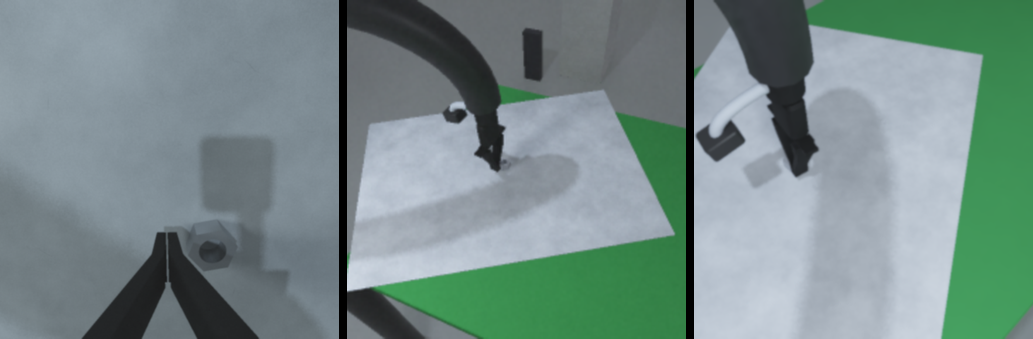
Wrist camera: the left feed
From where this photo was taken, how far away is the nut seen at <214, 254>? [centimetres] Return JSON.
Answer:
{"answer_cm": 14.6}
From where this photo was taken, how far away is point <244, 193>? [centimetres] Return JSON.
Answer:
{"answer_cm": 14.2}
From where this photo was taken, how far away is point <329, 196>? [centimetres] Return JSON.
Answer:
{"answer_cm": 14.5}
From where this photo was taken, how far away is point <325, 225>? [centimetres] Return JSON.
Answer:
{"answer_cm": 15.0}
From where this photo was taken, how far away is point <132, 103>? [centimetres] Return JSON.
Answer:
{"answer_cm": 12.6}
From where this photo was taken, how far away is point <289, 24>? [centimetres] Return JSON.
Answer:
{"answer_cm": 11.8}
